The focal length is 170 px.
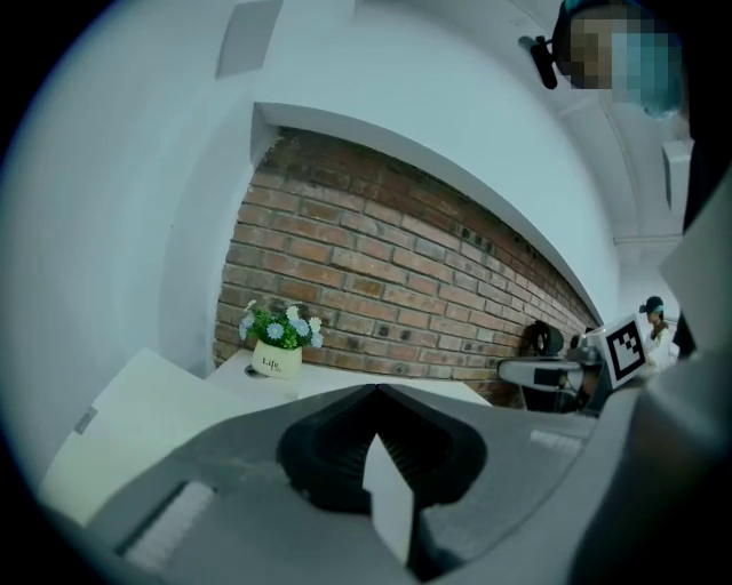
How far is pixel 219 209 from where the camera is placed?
0.324m

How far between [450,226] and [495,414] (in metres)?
0.619

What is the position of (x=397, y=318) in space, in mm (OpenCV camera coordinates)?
(83, 67, 533)

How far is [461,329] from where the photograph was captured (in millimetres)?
598

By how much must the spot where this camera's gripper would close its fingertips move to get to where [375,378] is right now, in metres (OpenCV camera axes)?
(0.007, 0.205, 0.402)

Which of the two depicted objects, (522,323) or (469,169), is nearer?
(469,169)

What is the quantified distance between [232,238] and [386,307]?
49.5 centimetres

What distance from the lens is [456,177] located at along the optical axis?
43.2 centimetres

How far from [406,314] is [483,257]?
390 millimetres

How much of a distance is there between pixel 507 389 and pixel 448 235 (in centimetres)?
86.0

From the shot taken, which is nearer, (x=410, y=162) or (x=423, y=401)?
(x=423, y=401)

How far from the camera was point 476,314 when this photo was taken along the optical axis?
0.609m

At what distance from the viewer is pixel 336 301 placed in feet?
1.592

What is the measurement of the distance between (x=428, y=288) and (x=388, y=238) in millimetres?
207

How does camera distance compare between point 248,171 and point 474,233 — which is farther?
point 474,233

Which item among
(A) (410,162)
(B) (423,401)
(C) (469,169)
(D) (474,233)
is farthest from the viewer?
(D) (474,233)

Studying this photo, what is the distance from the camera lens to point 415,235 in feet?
1.721

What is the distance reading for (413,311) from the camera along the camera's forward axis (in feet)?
1.785

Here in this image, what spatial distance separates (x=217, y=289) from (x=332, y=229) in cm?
37.4

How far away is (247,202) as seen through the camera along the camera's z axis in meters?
0.399

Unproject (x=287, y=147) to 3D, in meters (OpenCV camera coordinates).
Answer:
(-0.255, -0.459, 0.404)

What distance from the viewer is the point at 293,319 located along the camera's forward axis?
37.8cm

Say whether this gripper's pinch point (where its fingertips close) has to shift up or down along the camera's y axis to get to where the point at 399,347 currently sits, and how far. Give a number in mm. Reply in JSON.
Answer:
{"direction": "down", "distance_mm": 113}

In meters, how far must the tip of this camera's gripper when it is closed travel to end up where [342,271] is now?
0.404

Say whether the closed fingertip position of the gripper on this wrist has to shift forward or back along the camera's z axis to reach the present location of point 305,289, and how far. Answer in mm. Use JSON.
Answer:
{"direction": "forward", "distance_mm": 352}

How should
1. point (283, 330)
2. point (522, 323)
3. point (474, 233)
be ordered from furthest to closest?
point (522, 323), point (474, 233), point (283, 330)

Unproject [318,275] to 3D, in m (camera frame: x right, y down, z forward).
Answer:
(-0.145, -0.058, 0.466)
